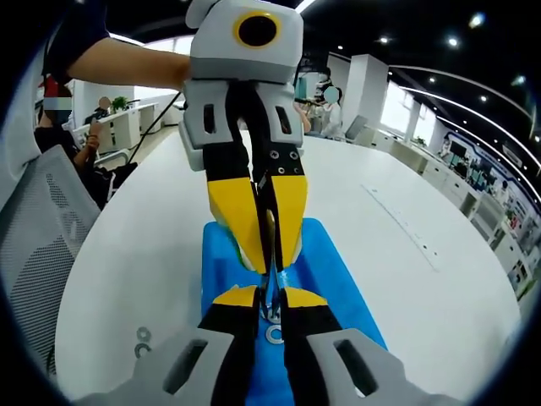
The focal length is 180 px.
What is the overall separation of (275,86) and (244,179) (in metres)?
0.083

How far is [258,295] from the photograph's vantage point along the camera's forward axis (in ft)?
0.306

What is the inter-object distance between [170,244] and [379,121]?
4858 millimetres

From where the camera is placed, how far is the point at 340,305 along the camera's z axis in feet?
0.449

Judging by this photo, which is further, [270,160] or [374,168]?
[374,168]

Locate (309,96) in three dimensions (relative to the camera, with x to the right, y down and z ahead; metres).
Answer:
(0.400, -1.168, 1.614)

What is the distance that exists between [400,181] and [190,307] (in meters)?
0.701

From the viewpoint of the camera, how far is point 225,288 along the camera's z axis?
0.164 meters

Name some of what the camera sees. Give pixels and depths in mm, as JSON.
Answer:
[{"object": "tweezers", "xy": [275, 302], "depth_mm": 99}]

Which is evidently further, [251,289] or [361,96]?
[361,96]

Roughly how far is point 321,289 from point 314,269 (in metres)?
0.025

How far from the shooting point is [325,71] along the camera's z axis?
1351 mm

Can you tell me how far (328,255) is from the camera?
0.543 ft

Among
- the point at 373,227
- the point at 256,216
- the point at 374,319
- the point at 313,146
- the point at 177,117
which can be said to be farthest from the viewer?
the point at 177,117

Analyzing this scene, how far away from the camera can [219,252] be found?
0.176m

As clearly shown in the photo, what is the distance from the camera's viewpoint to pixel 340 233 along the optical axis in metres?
0.261

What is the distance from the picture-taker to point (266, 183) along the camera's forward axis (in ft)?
0.310

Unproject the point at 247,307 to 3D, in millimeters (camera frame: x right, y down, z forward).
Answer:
(-12, 49, 77)
